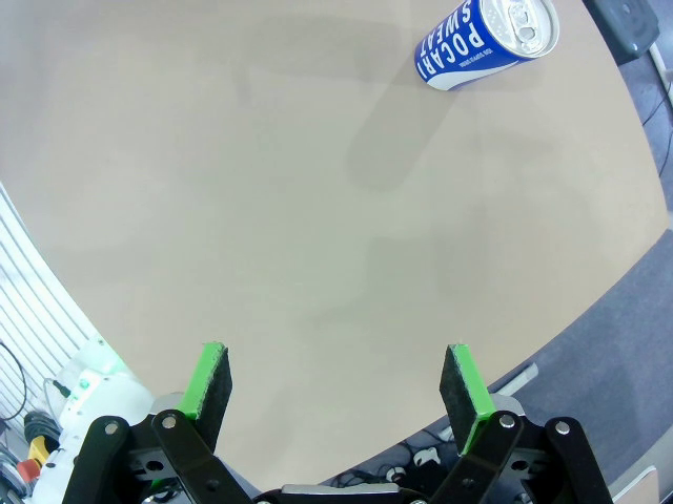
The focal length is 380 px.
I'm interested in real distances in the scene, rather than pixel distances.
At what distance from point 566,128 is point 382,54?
0.19m

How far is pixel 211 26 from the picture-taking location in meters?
0.26

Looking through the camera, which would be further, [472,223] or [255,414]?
[255,414]

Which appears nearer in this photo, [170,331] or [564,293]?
[170,331]

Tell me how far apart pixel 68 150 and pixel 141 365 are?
21.8 cm

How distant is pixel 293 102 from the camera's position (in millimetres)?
284

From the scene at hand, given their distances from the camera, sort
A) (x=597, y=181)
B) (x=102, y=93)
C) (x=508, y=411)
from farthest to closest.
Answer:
(x=597, y=181), (x=102, y=93), (x=508, y=411)

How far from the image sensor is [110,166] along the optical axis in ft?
0.93

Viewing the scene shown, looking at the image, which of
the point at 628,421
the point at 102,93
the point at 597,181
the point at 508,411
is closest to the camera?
the point at 508,411

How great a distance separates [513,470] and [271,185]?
265 millimetres

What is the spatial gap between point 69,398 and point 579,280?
2.185ft

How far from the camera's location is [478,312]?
34.6cm

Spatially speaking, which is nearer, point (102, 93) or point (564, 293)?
point (102, 93)

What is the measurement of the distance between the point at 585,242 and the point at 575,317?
0.09 metres

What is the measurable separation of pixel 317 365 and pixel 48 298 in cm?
41.5

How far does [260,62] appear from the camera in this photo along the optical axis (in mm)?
273

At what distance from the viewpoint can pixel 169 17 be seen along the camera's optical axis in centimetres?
25.3

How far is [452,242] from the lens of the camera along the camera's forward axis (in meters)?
0.33

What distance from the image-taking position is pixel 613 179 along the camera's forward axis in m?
0.32

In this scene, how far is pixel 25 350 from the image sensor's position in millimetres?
459

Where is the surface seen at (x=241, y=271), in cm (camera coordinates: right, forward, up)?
(-8.2, 31.7, -1.0)

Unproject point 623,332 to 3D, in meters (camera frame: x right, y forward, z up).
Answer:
(1.318, 1.391, -0.336)

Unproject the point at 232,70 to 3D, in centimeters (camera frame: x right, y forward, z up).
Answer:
(-8.5, 27.2, 15.2)
